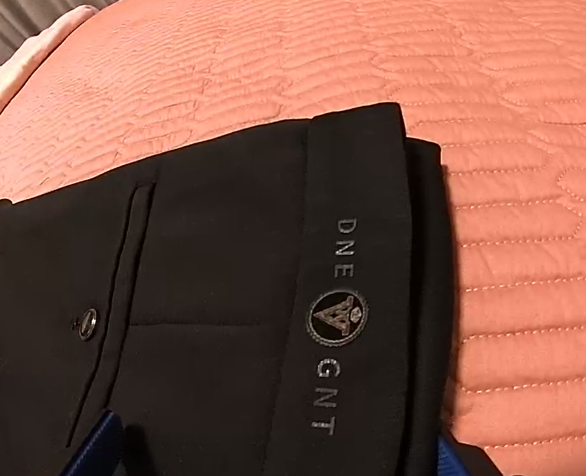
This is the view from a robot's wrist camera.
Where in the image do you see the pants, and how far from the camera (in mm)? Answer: (213,332), 120 mm
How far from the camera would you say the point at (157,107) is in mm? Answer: 299 mm
